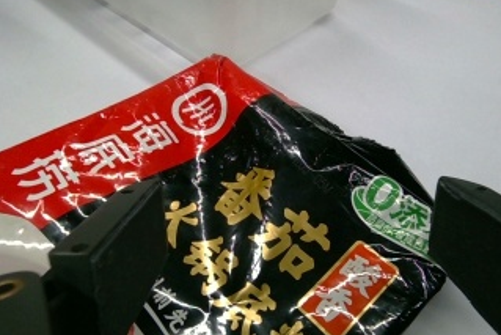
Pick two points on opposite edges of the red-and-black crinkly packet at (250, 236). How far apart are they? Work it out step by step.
Actual size ≈ 13.8 cm
Opposite edges: (76, 121), (399, 334)
Apparent size = √((399 − 76)² + (334 − 121)²) = 387 px
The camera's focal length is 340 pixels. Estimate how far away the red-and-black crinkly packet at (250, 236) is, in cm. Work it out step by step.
Distance from the camera = focal length × actual size ÷ apparent size = 340 × 13.8 ÷ 387 = 12.1 cm
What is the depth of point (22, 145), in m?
0.12
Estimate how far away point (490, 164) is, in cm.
17.8
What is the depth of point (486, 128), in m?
0.20
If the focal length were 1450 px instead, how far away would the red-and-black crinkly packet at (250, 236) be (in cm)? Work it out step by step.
Distance from the camera = focal length × actual size ÷ apparent size = 1450 × 13.8 ÷ 387 = 51.7 cm
